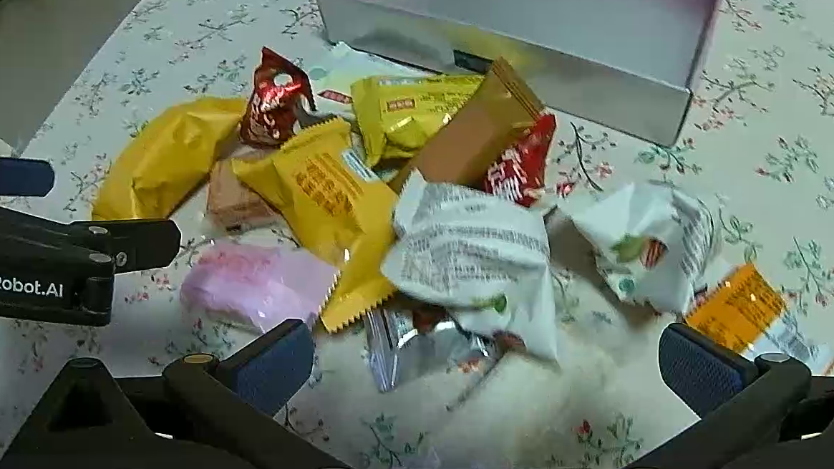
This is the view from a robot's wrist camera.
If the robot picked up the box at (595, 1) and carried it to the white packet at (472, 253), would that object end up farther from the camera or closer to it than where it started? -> closer
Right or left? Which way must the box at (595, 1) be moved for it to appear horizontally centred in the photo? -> left
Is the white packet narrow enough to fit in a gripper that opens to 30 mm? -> no
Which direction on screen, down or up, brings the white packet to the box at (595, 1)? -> up
